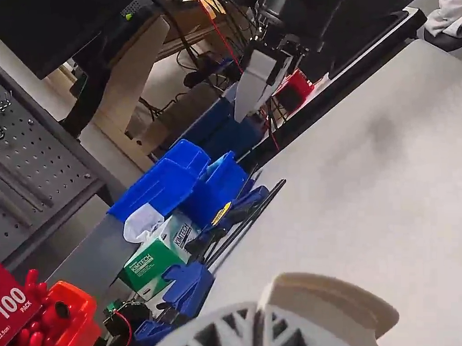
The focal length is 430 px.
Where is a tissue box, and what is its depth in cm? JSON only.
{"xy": [164, 251], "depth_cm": 72.1}
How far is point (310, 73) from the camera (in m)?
1.086
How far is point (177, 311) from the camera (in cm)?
52.1
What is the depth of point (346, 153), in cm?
57.8
